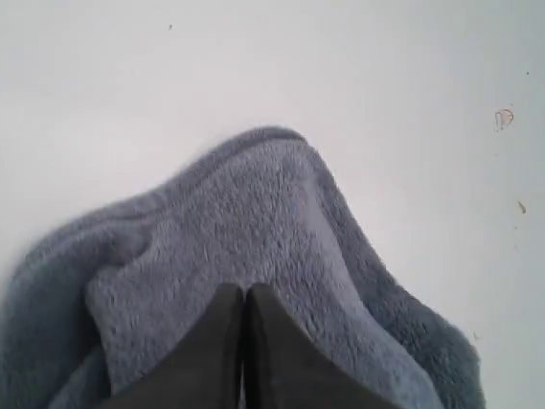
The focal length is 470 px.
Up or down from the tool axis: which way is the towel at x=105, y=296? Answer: Down
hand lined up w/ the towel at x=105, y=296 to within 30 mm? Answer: No
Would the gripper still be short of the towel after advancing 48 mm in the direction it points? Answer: Yes
